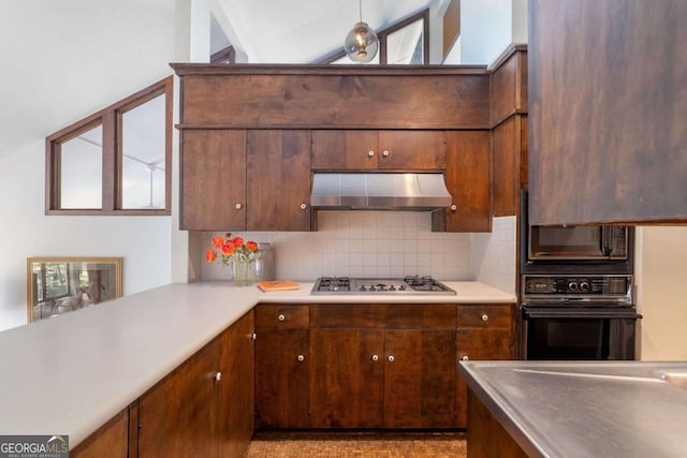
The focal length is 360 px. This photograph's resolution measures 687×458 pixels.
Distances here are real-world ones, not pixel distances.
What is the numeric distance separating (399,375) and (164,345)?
5.02 ft

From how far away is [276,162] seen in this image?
258 cm

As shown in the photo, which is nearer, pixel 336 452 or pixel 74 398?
pixel 74 398

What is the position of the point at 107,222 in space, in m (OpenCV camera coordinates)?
(-2.40, -0.07, 3.66)

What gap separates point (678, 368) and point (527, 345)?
45.1 inches

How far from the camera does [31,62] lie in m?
2.88

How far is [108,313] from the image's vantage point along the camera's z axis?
1.74 meters

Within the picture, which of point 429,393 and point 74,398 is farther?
point 429,393

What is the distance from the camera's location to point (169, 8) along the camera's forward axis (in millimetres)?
2822

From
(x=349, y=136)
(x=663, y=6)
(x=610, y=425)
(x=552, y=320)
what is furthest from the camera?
(x=349, y=136)

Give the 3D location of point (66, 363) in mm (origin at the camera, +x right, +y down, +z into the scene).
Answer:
(-868, 420, 1123)

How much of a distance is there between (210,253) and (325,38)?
2.89 m

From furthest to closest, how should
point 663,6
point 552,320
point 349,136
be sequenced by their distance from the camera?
point 349,136 > point 552,320 > point 663,6

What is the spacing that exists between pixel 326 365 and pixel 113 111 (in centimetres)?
325

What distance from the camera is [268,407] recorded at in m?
2.32

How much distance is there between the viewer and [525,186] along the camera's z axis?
2.18m

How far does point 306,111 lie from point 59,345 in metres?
1.95

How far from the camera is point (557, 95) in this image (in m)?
0.59

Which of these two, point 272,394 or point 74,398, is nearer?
point 74,398

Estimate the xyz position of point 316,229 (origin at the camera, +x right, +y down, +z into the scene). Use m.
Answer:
(-0.21, 0.00, 2.81)

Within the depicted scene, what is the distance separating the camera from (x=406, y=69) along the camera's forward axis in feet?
8.34

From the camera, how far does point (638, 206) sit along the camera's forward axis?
17.0 inches

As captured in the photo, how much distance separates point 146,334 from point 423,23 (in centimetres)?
439
